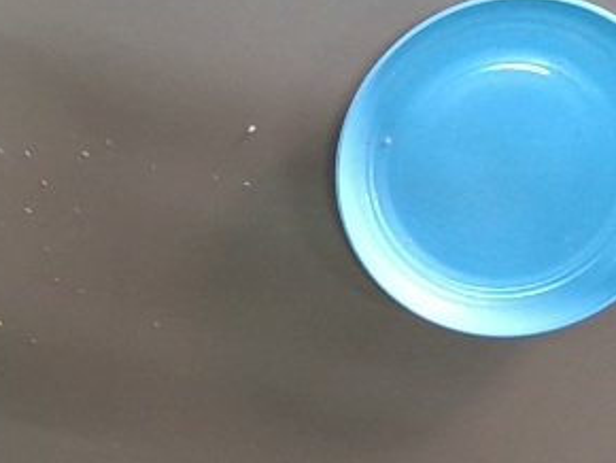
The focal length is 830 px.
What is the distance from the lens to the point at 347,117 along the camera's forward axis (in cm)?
46.5

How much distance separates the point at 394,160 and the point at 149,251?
162 millimetres

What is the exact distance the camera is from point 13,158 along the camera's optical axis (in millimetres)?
502

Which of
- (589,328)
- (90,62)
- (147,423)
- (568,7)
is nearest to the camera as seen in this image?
(568,7)

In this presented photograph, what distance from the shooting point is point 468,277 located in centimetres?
50.2

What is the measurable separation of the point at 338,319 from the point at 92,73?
0.213 metres

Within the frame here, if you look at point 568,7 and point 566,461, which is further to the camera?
point 566,461

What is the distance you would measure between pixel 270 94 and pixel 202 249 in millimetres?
105

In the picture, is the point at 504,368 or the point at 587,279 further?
the point at 504,368

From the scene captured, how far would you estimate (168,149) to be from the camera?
497 millimetres

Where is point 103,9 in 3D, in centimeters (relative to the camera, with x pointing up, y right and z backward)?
(12.7, -11.8, -47.4)

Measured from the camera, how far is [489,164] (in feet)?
1.596

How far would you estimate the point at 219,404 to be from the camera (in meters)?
0.546

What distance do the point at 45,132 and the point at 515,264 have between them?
11.60 inches

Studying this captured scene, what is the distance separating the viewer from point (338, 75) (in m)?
0.480

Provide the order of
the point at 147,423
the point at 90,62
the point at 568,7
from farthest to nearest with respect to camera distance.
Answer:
the point at 147,423 → the point at 90,62 → the point at 568,7

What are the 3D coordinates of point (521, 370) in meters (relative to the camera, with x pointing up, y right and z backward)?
(-0.090, 0.137, -0.529)

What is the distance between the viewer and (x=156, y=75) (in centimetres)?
48.4

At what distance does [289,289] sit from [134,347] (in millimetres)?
111

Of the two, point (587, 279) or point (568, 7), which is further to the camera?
point (587, 279)

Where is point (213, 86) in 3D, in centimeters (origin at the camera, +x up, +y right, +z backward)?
(8.5, -5.6, -48.5)

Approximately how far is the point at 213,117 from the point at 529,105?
0.599 feet

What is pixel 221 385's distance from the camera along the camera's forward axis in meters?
0.541
